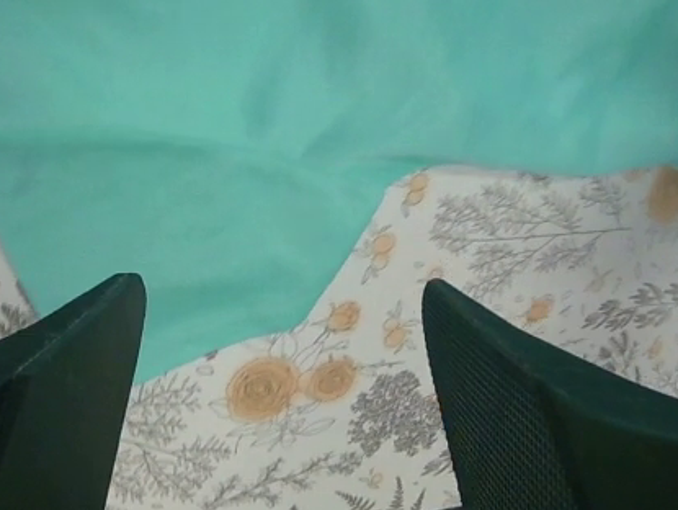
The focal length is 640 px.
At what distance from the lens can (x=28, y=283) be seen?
10.17 inches

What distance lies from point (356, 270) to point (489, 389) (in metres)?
0.235

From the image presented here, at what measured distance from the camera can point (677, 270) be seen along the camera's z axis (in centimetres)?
46.1

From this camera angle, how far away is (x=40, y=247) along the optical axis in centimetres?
25.4

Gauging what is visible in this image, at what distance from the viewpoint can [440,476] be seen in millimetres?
437

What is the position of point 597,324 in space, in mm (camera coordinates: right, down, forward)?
(171, 45, 445)

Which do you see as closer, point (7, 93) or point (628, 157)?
point (7, 93)

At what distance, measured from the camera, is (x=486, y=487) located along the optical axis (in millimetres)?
105

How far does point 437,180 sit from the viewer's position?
33.3cm

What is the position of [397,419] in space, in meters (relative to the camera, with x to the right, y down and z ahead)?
(0.034, 0.098, 0.396)

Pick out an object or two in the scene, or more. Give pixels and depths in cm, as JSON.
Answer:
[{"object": "shirt", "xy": [314, 26], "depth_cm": 26.7}]

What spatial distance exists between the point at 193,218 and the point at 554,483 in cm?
22.5

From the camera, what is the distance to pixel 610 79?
0.343 meters

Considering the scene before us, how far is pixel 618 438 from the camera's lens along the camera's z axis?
2.52 inches

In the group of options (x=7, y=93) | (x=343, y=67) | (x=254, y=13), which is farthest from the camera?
(x=343, y=67)

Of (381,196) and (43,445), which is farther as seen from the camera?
(381,196)

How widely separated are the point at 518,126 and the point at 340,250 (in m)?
0.111

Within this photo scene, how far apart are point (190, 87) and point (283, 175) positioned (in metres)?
0.060
